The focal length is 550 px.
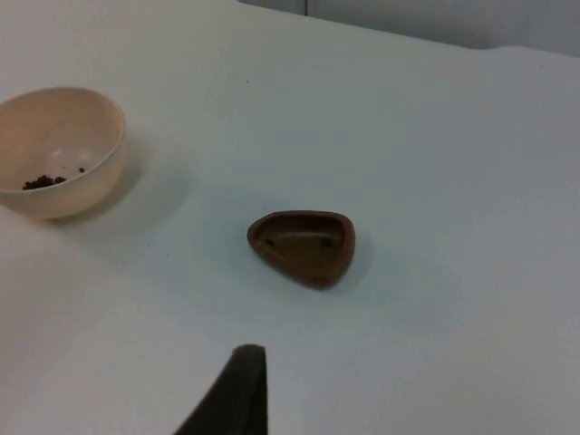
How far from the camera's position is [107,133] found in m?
0.557

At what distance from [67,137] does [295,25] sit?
1.148ft

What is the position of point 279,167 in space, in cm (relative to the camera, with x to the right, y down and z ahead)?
(-1.0, -6.8, 56.8)

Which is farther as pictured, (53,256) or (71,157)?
(71,157)

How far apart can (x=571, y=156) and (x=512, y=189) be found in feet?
0.281

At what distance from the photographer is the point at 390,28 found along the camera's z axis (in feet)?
2.490

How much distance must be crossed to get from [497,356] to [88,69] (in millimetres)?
574

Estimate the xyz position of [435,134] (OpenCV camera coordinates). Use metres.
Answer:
(0.157, -0.106, 0.595)

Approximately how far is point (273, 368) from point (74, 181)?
228mm

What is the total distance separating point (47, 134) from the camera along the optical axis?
1.857ft

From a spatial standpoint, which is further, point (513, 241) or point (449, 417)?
point (513, 241)

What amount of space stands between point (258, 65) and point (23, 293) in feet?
1.273

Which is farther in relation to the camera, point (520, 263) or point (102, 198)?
point (102, 198)

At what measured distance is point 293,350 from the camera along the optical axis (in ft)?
1.405

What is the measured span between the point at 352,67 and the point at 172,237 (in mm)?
330

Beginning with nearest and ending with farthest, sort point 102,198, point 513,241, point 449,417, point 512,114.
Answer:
point 449,417 → point 513,241 → point 102,198 → point 512,114

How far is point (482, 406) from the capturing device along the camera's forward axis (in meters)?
0.395

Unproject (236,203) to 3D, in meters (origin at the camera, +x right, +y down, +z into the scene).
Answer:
(-0.051, -0.029, 0.536)

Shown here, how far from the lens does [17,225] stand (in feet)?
1.719

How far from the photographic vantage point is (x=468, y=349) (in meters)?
0.425

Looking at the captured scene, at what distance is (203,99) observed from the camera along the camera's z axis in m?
0.648

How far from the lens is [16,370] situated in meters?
0.425

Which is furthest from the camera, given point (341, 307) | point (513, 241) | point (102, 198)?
point (102, 198)
